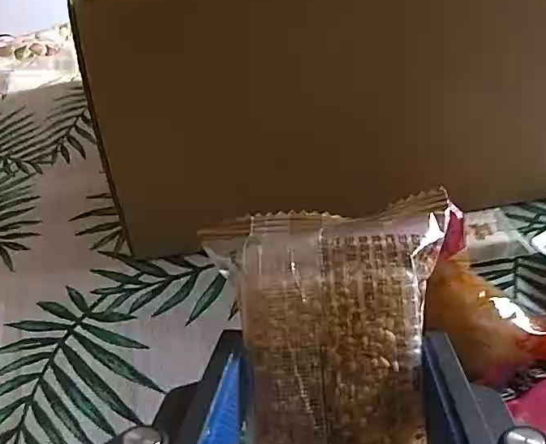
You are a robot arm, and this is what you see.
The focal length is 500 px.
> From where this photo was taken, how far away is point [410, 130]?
around 0.193 meters
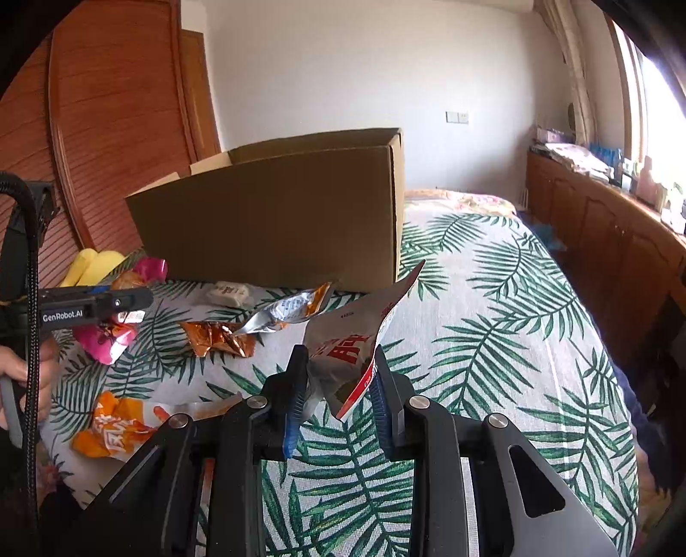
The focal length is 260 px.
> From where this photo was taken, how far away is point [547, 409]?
around 0.112 meters
